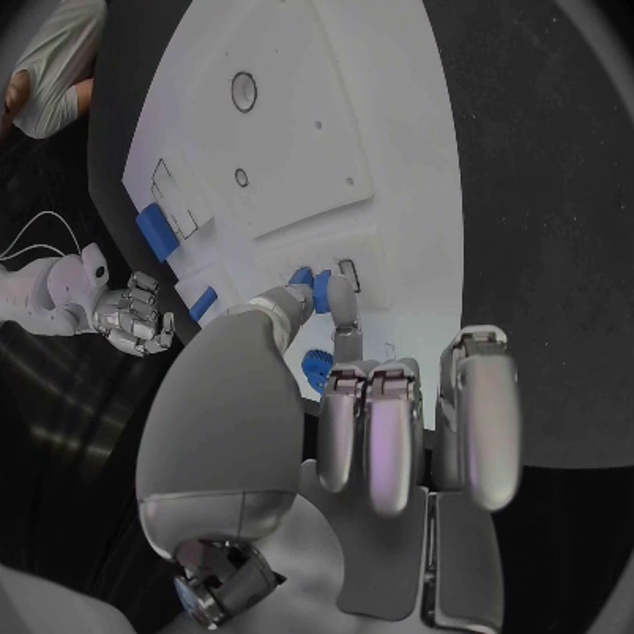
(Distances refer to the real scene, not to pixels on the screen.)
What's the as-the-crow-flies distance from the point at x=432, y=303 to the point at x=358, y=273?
It comes to 2.2 inches.
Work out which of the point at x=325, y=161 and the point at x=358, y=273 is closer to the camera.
The nearer one is the point at x=325, y=161.
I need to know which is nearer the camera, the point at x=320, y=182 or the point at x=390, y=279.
That would be the point at x=320, y=182.
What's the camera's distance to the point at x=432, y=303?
About 5.6 inches.
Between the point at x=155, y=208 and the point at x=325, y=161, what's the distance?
Best guess: 9.0 inches.
